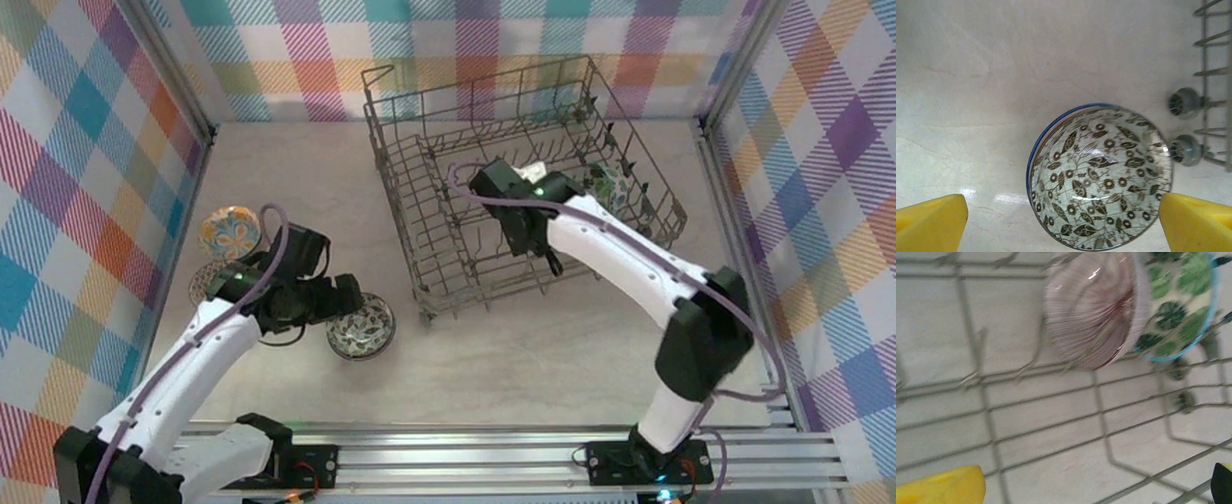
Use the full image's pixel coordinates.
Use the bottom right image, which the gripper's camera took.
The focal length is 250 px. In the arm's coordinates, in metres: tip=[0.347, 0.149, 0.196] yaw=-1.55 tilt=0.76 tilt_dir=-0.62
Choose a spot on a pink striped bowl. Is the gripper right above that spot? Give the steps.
Pink striped bowl: pixel (1091, 301)
Where the gripper would land: (1010, 439)
Offset right in the picture ≈ 0.062 m
Offset up in the picture ≈ 0.135 m
Picture right, in the arm's axes = (cos(yaw), sin(yaw)) = (cos(-1.55), sin(-1.55)) = (0.021, -1.000)
Picture up, in the arm's axes = (-sin(yaw), cos(yaw)) = (1.000, 0.021)
Move = offset right × picture right + offset up × picture up = 0.062 × (0.021, -1.000) + 0.135 × (1.000, 0.021) = (0.136, -0.059) m
Target = tip + move = (0.347, 0.149) + (0.136, -0.059) = (0.483, 0.090) m
Length of the move = √(0.136² + (-0.059)²) = 0.148 m
Lined up (within 0.02 m)? 0.148 ≥ 0.02, so no
